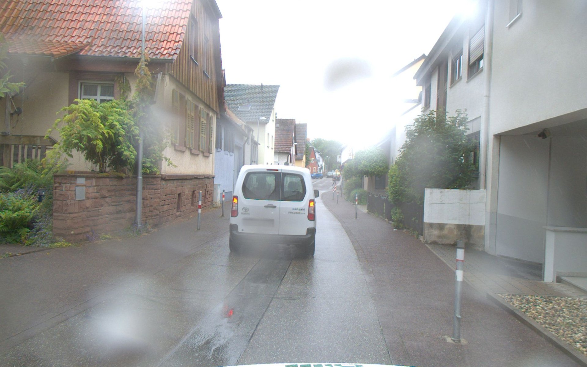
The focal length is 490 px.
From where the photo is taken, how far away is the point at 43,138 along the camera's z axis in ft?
40.1

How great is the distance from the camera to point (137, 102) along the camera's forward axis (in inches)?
460

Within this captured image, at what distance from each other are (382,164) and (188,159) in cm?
1931

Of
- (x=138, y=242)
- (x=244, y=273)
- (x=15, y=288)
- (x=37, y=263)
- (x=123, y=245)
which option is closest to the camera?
(x=15, y=288)

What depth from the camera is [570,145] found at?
1195cm

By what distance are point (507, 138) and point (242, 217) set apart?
274 inches

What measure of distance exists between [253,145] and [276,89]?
1369cm

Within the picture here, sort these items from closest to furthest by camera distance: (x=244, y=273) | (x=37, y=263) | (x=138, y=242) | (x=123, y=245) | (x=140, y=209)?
(x=37, y=263)
(x=244, y=273)
(x=123, y=245)
(x=138, y=242)
(x=140, y=209)

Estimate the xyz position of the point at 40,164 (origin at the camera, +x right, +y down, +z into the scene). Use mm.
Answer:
(-5992, -359, 11492)

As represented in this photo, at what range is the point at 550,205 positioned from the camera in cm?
1204

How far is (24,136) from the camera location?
13.0 meters

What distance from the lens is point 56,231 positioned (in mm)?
9344

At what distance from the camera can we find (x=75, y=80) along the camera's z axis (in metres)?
13.0

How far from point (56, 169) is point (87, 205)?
1532 millimetres

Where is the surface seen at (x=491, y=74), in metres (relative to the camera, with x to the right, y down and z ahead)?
(4.94, -2.59, 12.60)

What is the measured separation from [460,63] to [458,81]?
0.71 m

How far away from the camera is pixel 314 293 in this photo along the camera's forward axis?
9465 mm

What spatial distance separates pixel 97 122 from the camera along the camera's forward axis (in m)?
10.3

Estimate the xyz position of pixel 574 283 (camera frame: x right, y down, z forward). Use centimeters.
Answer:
(447, 159, 799)

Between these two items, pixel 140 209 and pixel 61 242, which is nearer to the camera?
pixel 61 242

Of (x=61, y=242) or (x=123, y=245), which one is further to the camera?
(x=123, y=245)

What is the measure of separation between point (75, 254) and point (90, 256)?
0.41 metres

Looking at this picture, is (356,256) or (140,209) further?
(140,209)
